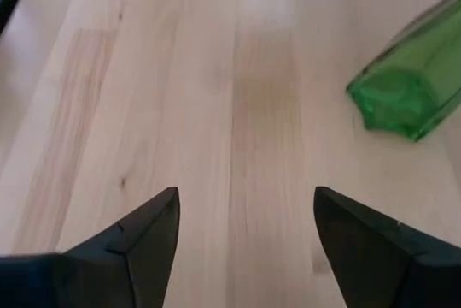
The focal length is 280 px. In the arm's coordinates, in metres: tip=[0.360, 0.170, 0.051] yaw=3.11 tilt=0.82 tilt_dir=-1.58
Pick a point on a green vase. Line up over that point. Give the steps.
Green vase: at (411, 88)
Spot straight below the gripper: (239, 228)
Gap right in the picture ≈ 0.105 m
Gap up in the picture ≈ 0.077 m
Picture right, in the arm's axes = (cos(yaw), sin(yaw)) = (cos(3.11), sin(3.11)) = (-1.000, 0.032)
Picture up, in the arm's axes = (-sin(yaw), cos(yaw)) = (-0.032, -1.000)
Move = gap right * picture right + gap up * picture up = 0.105 * (-1.000, 0.032) + 0.077 * (-0.032, -1.000) = (-0.107, -0.074) m
New position = tip + move = (0.360, 0.170) + (-0.107, -0.074) = (0.253, 0.096) m
Distance to move = sqrt((-0.107)^2 + (-0.074)^2) = 0.130 m
Lined up already (within 0.02 m)? 0.130 >= 0.02, so no
